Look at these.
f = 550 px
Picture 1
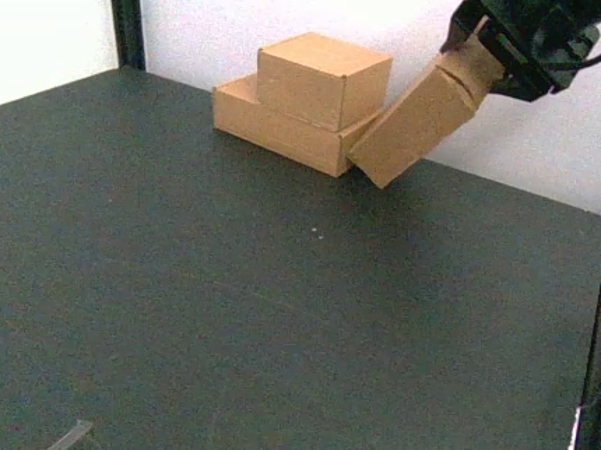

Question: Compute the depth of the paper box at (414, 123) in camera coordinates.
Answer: 50.8 cm

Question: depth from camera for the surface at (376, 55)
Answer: 62.8 cm

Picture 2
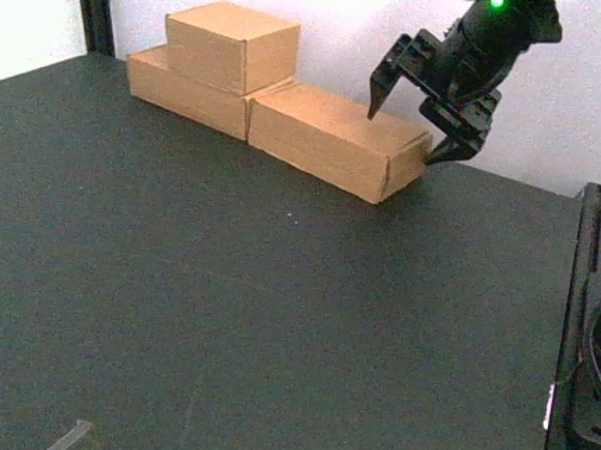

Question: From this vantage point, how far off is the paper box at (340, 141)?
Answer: 56.7 cm

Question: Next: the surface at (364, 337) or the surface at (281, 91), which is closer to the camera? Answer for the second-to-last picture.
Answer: the surface at (364, 337)

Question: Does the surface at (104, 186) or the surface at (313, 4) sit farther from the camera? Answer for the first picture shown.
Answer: the surface at (313, 4)

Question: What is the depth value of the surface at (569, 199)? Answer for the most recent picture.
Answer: 62.1 cm

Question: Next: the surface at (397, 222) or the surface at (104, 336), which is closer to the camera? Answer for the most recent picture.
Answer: the surface at (104, 336)

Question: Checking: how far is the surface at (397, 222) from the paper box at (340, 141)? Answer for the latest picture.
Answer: 10.3 cm

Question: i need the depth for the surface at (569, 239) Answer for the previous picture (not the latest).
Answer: 55.7 cm

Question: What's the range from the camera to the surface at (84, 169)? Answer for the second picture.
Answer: 56.2 cm

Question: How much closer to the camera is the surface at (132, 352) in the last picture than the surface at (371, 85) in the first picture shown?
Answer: 24.4 cm

